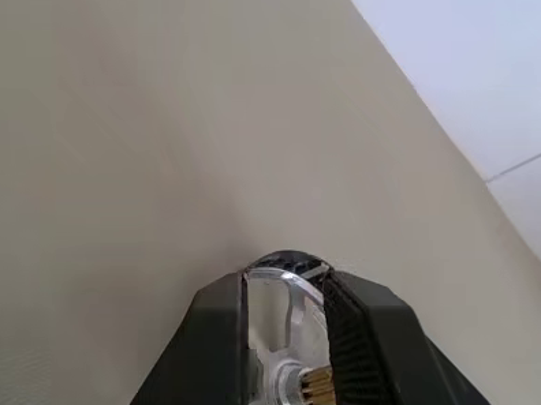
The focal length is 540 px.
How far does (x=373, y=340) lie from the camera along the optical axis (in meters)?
0.071

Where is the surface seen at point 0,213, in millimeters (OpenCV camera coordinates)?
(-60, 2, 115)

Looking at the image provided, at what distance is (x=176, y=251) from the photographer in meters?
0.154

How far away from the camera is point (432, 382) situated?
0.066 metres

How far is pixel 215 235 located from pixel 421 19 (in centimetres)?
51.3

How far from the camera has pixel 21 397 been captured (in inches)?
3.86

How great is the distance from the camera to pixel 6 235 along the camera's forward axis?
4.44 inches

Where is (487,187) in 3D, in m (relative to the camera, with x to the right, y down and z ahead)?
(0.288, -0.019, 0.746)

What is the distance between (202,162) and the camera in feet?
0.629

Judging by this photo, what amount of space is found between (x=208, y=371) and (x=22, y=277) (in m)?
0.064

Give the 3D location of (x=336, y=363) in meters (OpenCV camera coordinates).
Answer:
(0.011, 0.026, 0.086)

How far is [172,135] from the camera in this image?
18.5 centimetres

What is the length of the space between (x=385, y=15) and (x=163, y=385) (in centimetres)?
60.0

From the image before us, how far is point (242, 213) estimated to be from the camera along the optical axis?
19.7cm

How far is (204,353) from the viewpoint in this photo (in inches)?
2.70
